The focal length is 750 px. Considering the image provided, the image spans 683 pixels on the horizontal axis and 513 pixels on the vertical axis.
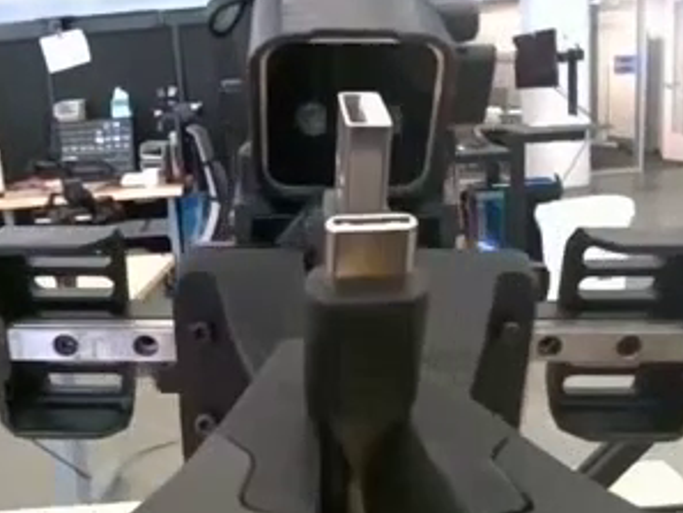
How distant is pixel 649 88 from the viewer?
5.29 meters

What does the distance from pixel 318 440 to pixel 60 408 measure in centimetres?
13.8

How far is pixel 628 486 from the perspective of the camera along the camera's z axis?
0.76 meters

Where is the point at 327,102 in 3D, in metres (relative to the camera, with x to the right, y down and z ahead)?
(-0.004, -0.037, 0.179)

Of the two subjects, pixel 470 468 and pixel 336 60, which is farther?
pixel 336 60

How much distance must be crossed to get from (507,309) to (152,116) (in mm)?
4552

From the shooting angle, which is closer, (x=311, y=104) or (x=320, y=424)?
(x=320, y=424)

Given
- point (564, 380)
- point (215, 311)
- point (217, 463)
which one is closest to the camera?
point (217, 463)

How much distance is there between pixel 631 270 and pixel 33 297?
15.0 centimetres

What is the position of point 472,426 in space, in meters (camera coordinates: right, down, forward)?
(0.013, 0.018, 0.079)

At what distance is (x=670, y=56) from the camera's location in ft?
17.36

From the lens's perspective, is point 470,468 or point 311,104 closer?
point 470,468

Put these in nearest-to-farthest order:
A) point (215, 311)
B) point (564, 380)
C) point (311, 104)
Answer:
1. point (215, 311)
2. point (311, 104)
3. point (564, 380)

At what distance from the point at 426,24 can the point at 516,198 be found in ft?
12.03

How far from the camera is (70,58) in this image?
4.40 meters

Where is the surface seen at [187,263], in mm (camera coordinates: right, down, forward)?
(-34, 1, 161)

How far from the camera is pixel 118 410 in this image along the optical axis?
19.5 cm

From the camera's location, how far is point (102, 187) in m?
3.99

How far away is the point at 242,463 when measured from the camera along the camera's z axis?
69mm

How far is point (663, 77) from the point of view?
5296 mm

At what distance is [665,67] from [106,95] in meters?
3.77

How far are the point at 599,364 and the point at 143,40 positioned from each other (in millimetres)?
4672

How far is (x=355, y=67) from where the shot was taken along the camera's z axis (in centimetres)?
17.6
